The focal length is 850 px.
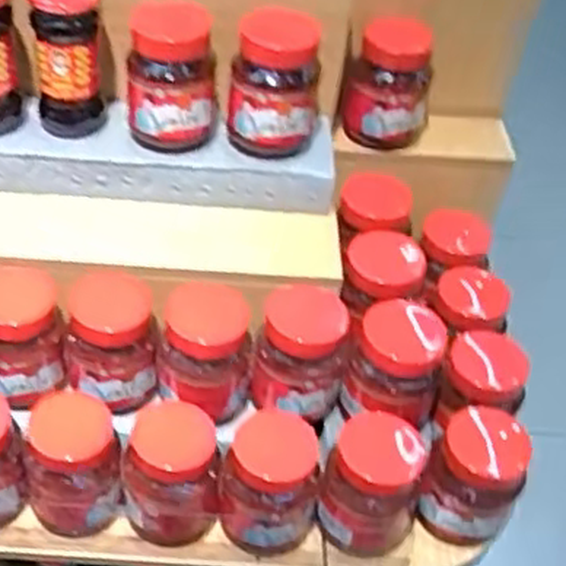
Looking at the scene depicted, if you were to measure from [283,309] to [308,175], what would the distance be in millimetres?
138

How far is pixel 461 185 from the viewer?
0.996 m

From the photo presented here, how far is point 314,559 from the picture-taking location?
2.519 feet

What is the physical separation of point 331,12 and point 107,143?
271 mm

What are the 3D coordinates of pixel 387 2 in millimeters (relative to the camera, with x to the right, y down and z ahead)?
(107, -293, 925)

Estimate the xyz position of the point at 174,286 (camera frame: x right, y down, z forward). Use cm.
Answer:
(-10.3, 0.4, 79.7)

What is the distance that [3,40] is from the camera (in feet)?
2.525

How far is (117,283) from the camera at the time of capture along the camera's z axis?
0.756 meters

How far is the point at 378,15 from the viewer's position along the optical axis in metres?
0.940

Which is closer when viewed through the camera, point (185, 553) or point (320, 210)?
point (185, 553)

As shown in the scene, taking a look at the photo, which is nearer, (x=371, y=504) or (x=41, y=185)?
(x=371, y=504)

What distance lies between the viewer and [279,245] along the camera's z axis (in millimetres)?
994

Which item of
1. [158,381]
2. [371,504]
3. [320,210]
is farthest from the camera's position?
[320,210]

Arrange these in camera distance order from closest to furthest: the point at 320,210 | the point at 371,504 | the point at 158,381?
the point at 371,504 → the point at 158,381 → the point at 320,210

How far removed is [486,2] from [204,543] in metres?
0.624

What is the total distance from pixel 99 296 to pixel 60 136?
6.95 inches

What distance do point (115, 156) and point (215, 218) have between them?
0.638ft

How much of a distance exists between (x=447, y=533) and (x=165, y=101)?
46.9 centimetres

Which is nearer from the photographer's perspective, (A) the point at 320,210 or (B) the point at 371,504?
(B) the point at 371,504

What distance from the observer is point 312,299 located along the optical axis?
797 millimetres

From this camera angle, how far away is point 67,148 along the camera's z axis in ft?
2.695

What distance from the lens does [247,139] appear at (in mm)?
832

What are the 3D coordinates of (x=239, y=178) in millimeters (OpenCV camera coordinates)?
(-43, -102, 843)
